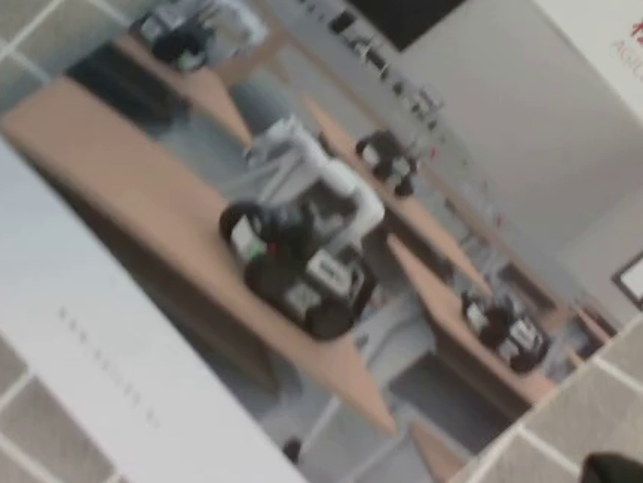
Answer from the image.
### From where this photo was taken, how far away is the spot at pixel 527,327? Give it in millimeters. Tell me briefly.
The spot at pixel 527,327 sits 327 mm from the camera.

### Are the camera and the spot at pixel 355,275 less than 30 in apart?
yes

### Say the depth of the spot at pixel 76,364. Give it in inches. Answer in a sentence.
Relative to the camera, the spot at pixel 76,364 sits at a depth of 12.0 in.

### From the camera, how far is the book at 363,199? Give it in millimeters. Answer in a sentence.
Measured from the camera, the book at 363,199 is 330 mm away.

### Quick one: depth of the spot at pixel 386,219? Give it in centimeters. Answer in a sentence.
The spot at pixel 386,219 appears at a camera distance of 32.9 cm.

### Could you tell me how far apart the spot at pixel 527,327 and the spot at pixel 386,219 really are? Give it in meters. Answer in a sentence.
The Euclidean distance from the spot at pixel 527,327 to the spot at pixel 386,219 measures 0.064 m.

